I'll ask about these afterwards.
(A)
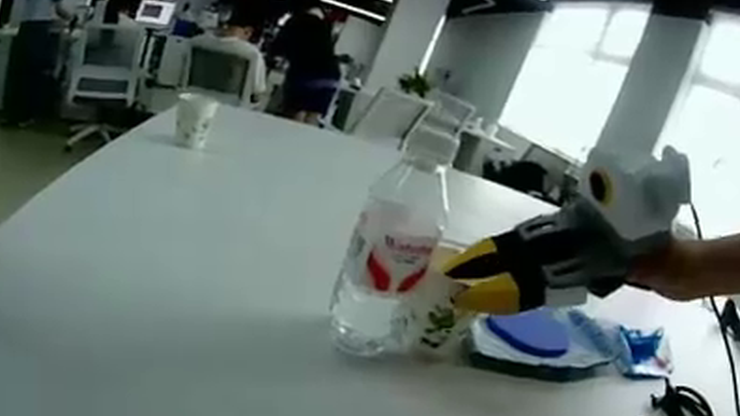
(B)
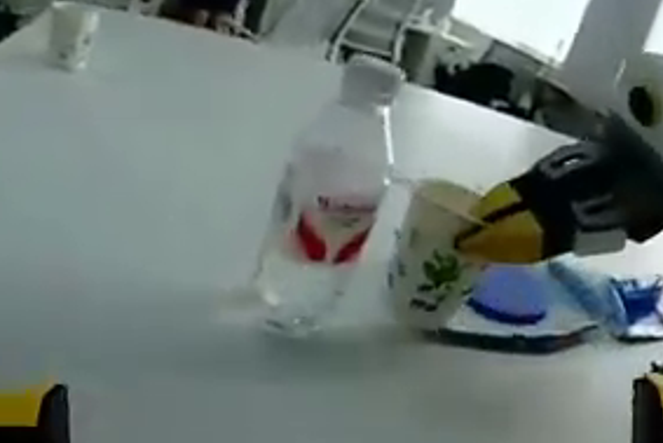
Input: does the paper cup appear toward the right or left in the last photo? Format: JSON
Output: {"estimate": "right"}
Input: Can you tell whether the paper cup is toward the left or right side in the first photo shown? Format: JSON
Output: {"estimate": "left"}
